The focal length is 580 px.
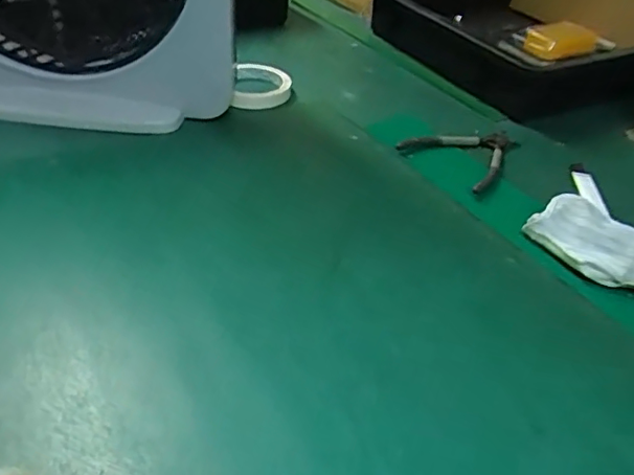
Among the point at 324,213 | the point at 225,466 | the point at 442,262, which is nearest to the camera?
the point at 225,466

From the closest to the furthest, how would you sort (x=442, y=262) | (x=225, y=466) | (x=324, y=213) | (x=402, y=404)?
(x=225, y=466)
(x=402, y=404)
(x=442, y=262)
(x=324, y=213)

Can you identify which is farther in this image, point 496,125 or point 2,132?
point 496,125

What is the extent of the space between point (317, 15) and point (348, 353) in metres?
0.690

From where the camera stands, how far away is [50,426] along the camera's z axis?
35.4 centimetres

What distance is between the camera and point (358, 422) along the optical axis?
14.84 inches

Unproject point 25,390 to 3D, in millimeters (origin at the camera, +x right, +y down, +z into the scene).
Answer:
(-185, 98, 370)

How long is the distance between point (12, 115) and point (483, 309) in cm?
52.2

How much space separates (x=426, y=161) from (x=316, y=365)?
0.308m

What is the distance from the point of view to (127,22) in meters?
0.625

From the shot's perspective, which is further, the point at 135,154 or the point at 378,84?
the point at 378,84

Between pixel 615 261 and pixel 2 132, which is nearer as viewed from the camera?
pixel 615 261

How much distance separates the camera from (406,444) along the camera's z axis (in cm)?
36.6

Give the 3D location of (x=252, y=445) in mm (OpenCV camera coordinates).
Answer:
(-40, 129, 363)

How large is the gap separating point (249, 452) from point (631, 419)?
257 mm

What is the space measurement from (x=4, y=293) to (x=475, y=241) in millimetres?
393

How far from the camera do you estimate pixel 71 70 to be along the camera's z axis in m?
0.636

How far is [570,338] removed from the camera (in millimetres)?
444

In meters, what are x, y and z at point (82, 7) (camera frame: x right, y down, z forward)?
(-0.252, -0.246, 0.623)

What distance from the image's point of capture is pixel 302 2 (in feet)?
3.143

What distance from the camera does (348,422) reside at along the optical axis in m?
0.377

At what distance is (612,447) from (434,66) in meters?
0.620

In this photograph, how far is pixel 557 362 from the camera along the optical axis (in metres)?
0.424
